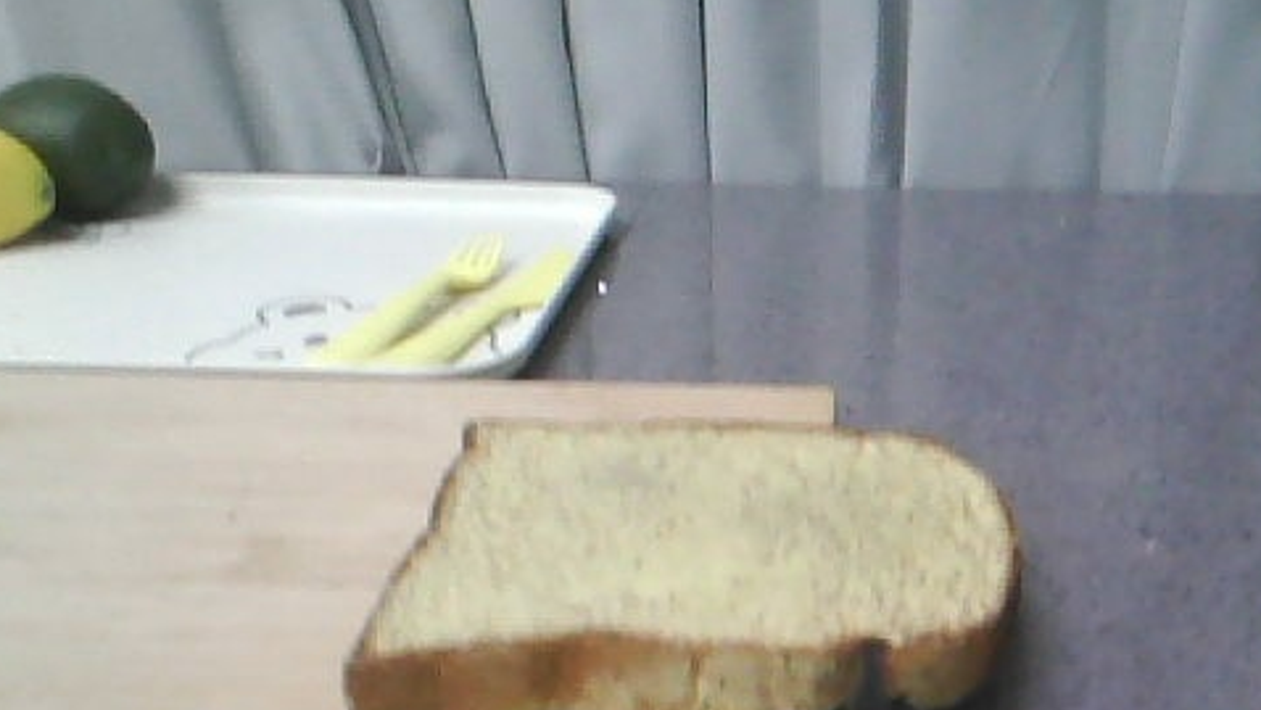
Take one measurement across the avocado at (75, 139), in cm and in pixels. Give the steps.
Real span ≈ 4.9 cm
Edge pixels: (46, 162), (125, 101)
Span in pixels = √((125 − 46)² + (162 − 101)²) = 100 px
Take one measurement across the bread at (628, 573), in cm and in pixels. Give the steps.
Real span ≈ 13.9 cm
Edge pixels: (391, 580), (1016, 562)
Span in pixels = √((1016 − 391)² + (580 − 562)²) = 625 px
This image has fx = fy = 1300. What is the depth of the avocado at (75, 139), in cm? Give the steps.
Depth = focal length × real span ÷ span in pixels = 1300 × 4.9 ÷ 100 = 63.7 cm
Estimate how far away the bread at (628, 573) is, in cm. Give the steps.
Depth = focal length × real span ÷ span in pixels = 1300 × 13.9 ÷ 625 = 28.9 cm
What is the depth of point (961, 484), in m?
0.330
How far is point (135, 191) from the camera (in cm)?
64.1
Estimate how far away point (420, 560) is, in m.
0.290
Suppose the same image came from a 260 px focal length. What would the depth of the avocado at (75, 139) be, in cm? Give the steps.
Depth = focal length × real span ÷ span in pixels = 260 × 4.9 ÷ 100 = 12.7 cm
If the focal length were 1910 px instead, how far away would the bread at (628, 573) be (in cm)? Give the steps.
Depth = focal length × real span ÷ span in pixels = 1910 × 13.9 ÷ 625 = 42.5 cm
